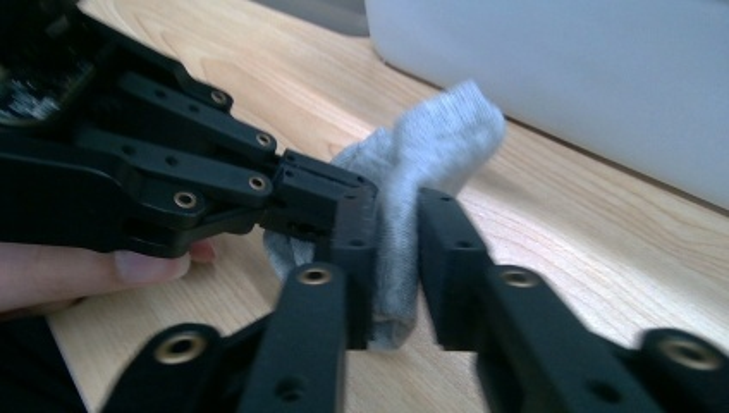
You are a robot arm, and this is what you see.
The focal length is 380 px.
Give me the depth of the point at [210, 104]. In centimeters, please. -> 12.8
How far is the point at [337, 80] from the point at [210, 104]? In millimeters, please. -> 109
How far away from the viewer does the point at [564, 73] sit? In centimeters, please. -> 14.9
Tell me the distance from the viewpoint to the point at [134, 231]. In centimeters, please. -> 9.5
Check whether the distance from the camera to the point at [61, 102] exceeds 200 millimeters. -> No.
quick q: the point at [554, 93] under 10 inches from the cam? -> Yes.
